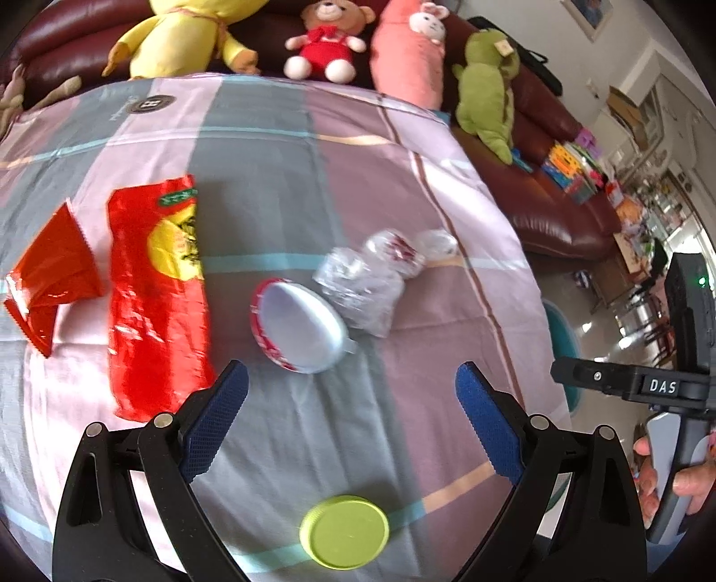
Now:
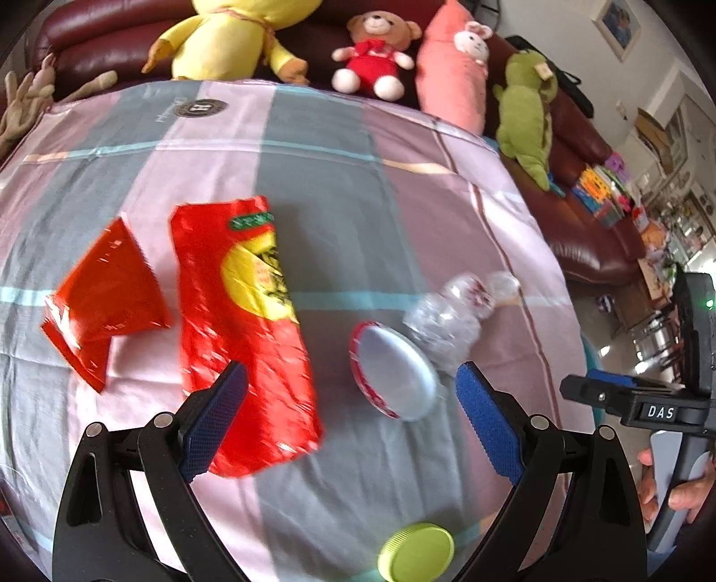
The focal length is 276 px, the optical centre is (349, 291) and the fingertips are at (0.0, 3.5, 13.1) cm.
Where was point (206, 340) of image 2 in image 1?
[128, 302]
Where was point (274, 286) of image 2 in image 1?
[188, 250]
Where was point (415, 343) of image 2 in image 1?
[325, 298]
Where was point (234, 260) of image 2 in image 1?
[159, 232]
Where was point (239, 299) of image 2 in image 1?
[159, 265]
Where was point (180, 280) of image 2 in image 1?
[112, 252]
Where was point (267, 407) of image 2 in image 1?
[171, 358]
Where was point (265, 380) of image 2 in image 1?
[173, 334]
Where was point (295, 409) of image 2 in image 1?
[191, 357]
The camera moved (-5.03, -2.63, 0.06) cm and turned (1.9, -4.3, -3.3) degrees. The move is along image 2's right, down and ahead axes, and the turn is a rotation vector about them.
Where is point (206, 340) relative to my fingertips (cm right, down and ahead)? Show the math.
Match in image 1: (128, 302)
Lens distortion: too large to triangulate
Estimated depth ≈ 15.0 cm
Right of the camera ≈ -8.7 cm
Down from the camera ≈ 3.0 cm
Offset = (right, down, depth) − fingertips = (-8.7, 3.0, 15.0) − (0.0, 3.5, 13.1) = (-8.7, -0.5, 1.9) cm
Between the fingers? no
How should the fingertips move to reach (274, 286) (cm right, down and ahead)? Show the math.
Match in image 1: (188, 250)
Lens distortion: too large to triangulate
Estimated depth ≈ 18.1 cm
Right of the camera = (x − centre x) × depth ÷ focal length = (274 − 349) × 18.1 ÷ 276 = -4.9 cm
Down from the camera = (y − centre y) × depth ÷ focal length = (286 − 291) × 18.1 ÷ 276 = -0.3 cm
Offset = (right, down, depth) − fingertips = (-4.9, -0.3, 18.1) − (0.0, 3.5, 13.1) = (-4.9, -3.8, 5.0) cm
Between the fingers? no
